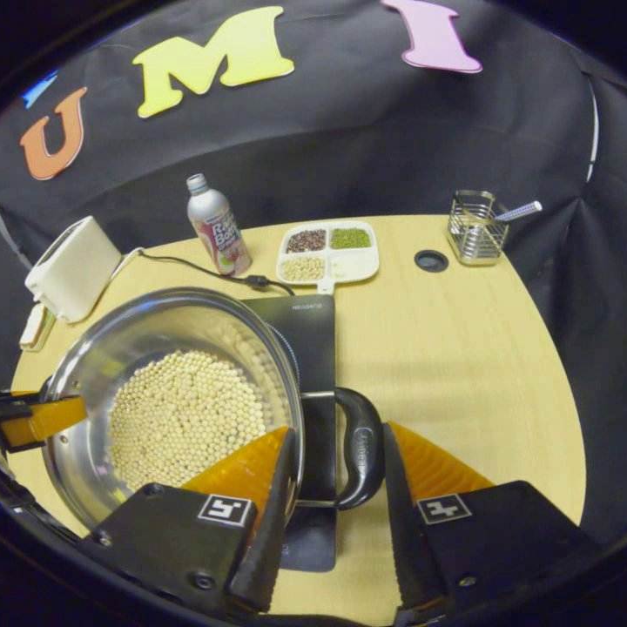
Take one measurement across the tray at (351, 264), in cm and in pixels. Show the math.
Actual span ≈ 16.3 cm
Edges: (278, 257), (378, 257)
Span in the image = 378 - 278 = 100 px
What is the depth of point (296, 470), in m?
0.118
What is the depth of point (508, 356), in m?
0.293
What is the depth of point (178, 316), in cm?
22.8
